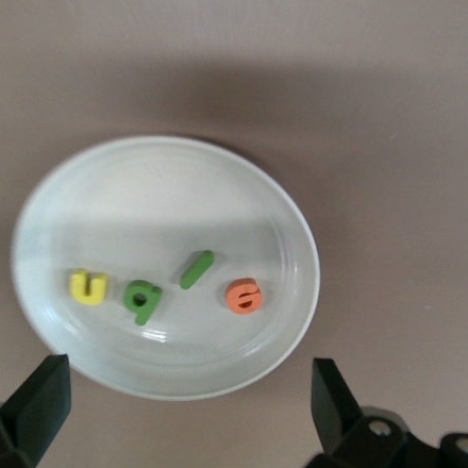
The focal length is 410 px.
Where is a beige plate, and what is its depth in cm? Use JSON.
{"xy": [155, 188], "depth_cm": 26.8}
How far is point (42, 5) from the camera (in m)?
0.232
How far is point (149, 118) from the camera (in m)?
0.255
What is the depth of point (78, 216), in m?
0.274
